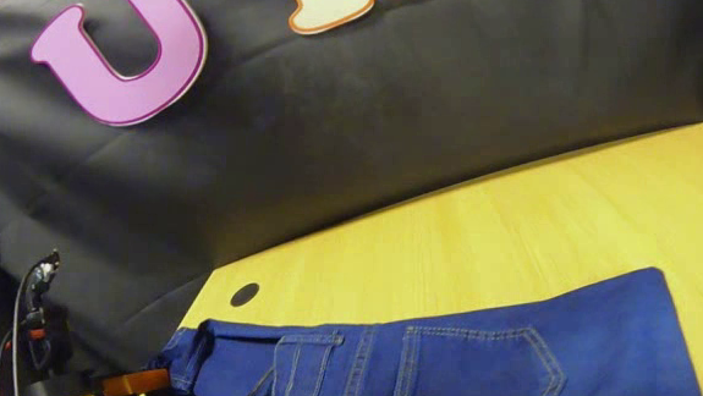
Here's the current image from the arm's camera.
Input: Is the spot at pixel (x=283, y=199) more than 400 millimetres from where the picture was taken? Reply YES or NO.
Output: YES.
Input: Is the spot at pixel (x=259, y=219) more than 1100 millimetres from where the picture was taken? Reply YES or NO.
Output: NO.
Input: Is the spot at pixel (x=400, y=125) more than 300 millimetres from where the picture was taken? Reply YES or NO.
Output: YES.
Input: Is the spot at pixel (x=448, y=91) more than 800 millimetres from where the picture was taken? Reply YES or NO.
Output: NO.
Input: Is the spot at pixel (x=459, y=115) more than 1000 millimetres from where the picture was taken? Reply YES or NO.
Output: NO.
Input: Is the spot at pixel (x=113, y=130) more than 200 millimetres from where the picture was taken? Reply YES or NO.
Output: YES.
